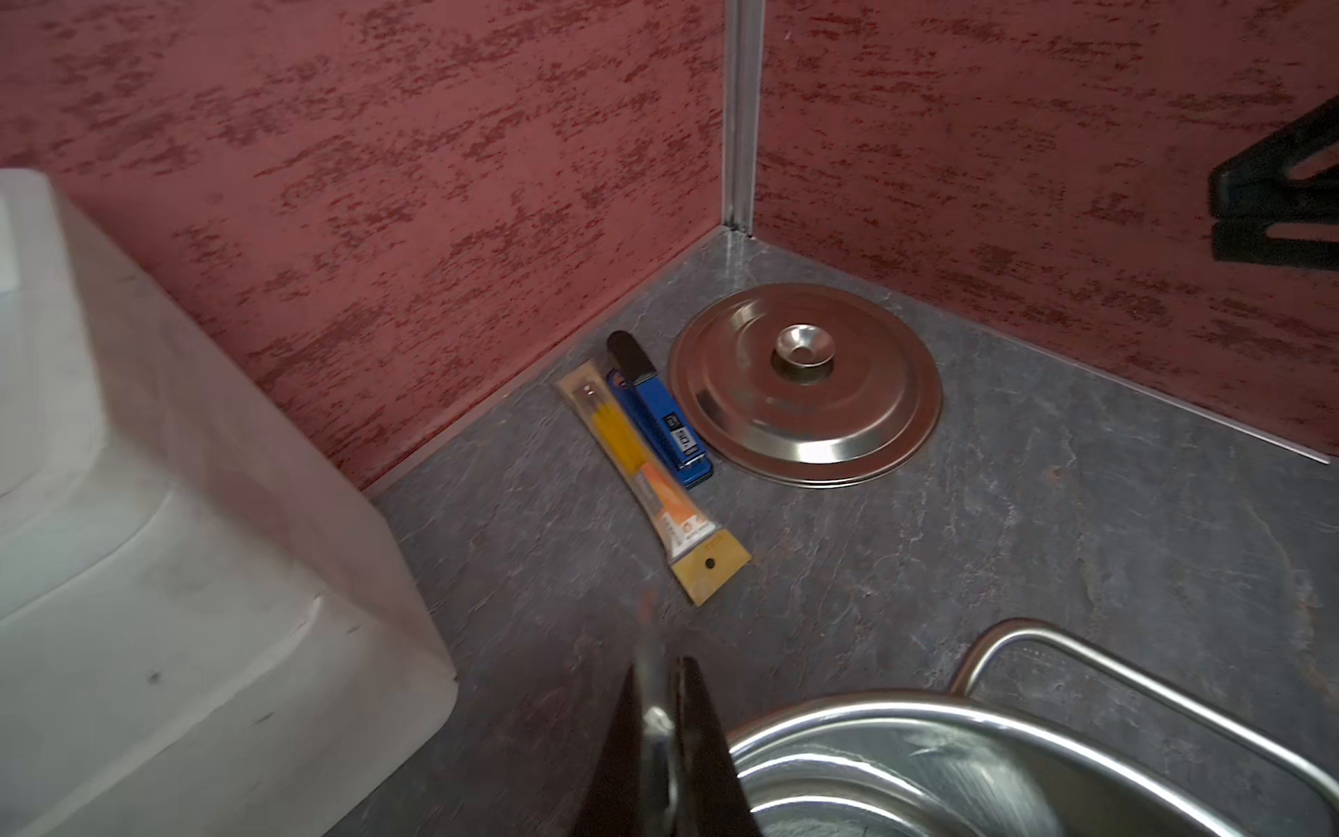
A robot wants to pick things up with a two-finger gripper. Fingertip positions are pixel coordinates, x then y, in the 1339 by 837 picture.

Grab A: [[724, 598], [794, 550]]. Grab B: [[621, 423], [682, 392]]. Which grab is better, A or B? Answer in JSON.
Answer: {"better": "B", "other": "slips"}

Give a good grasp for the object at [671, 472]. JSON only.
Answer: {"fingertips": [[616, 478], [704, 432]]}

